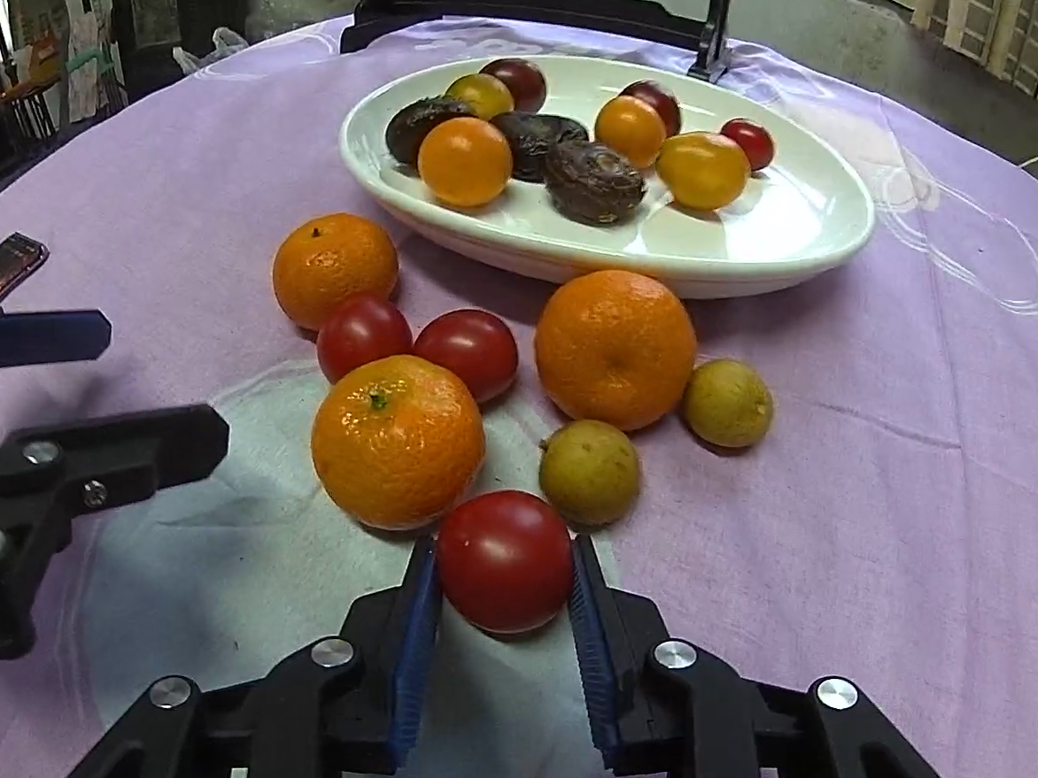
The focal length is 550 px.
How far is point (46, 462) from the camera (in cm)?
6.8
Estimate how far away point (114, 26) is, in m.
1.069
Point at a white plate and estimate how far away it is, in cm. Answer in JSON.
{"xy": [804, 216], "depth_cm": 22.5}
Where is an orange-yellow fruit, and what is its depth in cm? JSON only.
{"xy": [396, 435], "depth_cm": 11.8}
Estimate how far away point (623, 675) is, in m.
0.074
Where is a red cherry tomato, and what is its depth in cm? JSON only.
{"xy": [504, 547], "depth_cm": 10.5}
